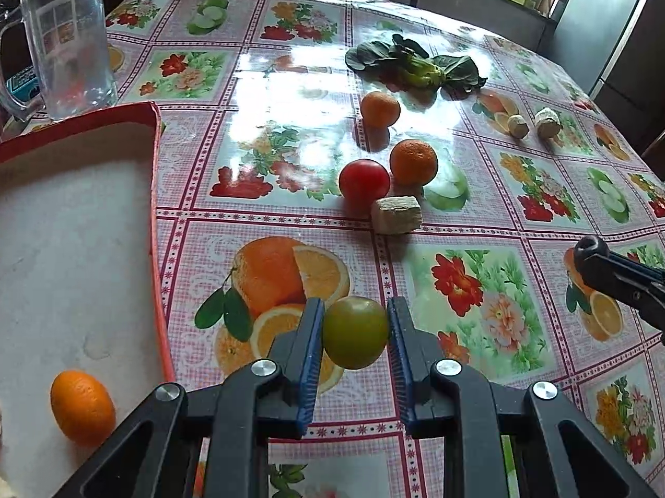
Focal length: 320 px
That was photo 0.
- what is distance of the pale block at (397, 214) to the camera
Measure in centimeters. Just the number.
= 19.2
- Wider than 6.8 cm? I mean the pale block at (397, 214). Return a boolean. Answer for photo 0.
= false
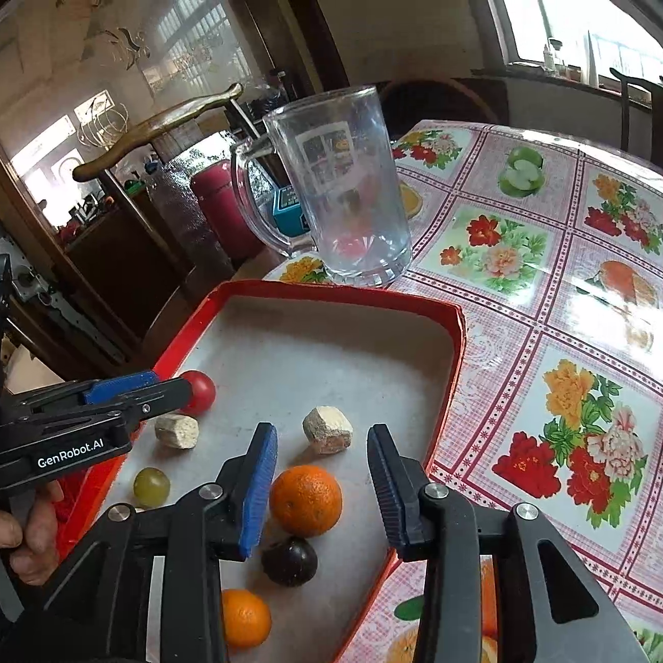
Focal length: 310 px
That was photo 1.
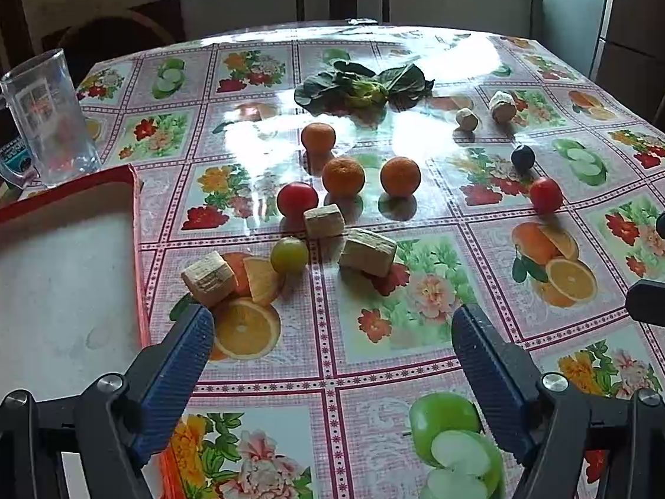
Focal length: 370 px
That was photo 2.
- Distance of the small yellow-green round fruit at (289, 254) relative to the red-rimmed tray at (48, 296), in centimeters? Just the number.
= 21.0
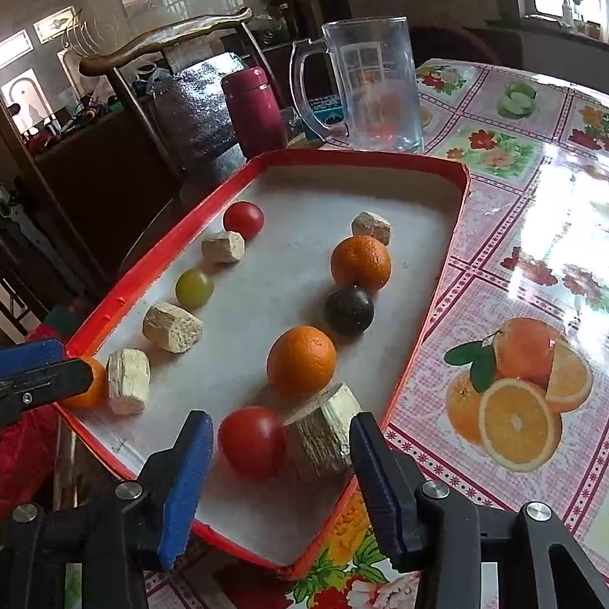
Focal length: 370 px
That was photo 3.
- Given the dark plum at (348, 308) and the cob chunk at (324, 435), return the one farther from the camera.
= dark plum
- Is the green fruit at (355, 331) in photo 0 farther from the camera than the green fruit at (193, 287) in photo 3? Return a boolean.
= false
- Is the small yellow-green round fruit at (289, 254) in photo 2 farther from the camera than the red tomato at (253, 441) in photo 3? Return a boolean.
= true
